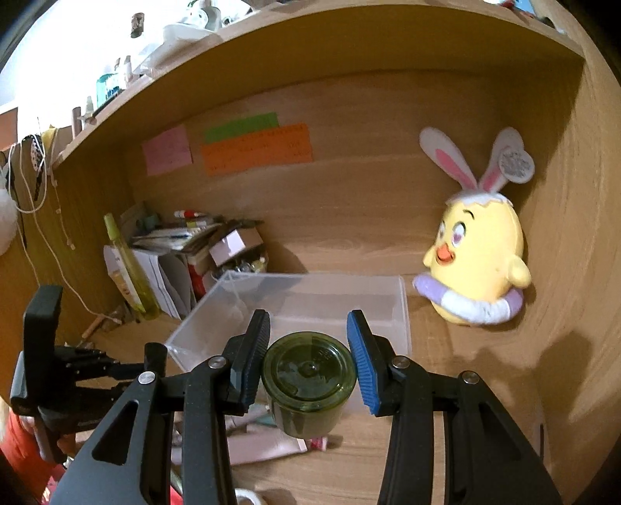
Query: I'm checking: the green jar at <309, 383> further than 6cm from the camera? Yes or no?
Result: Yes.
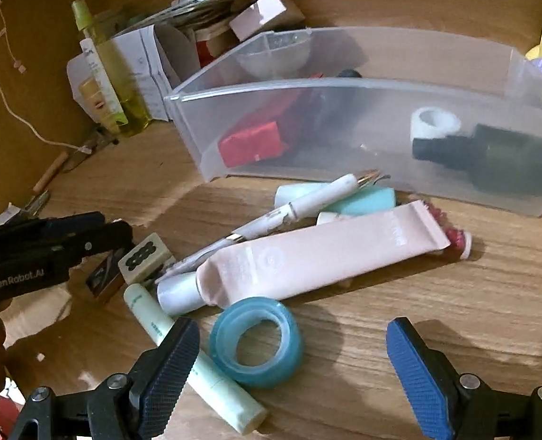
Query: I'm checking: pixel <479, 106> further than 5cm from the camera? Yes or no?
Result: Yes.
